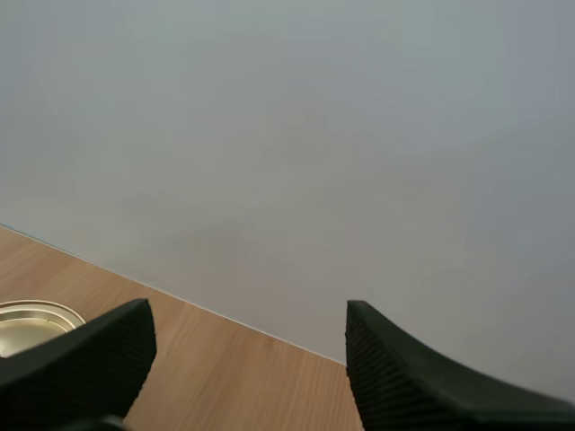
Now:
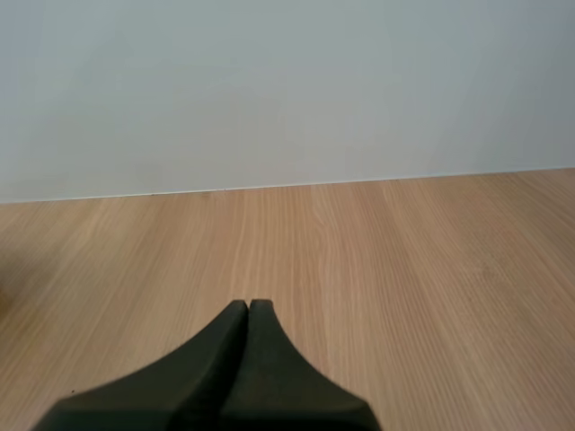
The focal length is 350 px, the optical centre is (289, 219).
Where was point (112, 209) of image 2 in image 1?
[190, 323]
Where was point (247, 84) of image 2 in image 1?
[342, 295]
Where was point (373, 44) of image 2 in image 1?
[469, 319]
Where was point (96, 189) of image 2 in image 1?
[184, 294]
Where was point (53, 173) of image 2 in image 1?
[155, 271]
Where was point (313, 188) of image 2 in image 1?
hidden
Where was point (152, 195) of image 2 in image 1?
[226, 319]
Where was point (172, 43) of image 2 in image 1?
[292, 246]
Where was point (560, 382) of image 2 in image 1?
out of view
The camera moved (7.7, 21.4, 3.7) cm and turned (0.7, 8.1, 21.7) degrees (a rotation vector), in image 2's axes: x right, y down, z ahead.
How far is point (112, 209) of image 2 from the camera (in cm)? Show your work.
In image 1: (190, 323)
Lens distortion: small
With the camera's turn undone = (190, 323) rotated by (-0.7, -8.1, -21.7) degrees = (184, 372)
Disparity in y = 372 − 209 = 163 px
Pixels from centre = 372 − 219 = 153 px
Depth = (focal length × move down − pixels from centre × move ahead) ÷ disparity = (350 × 21.4 − 153 × 3.7) ÷ 163 = (7490 − 566.1) ÷ 163 = 6923.9 ÷ 163 = 42.5 cm
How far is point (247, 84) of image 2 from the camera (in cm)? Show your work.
In image 1: (342, 295)
Lens distortion: small
With the camera's turn undone = (342, 295) rotated by (-0.7, -8.1, -21.7) degrees = (318, 283)
Disparity in y = 283 − 84 = 199 px
Pixels from centre = 283 − 219 = 64 px
Depth = (focal length × move down − pixels from centre × move ahead) ÷ disparity = (350 × 21.4 − 64 × 3.7) ÷ 199 = (7490 − 236.8) ÷ 199 = 7253.2 ÷ 199 = 36.4 cm
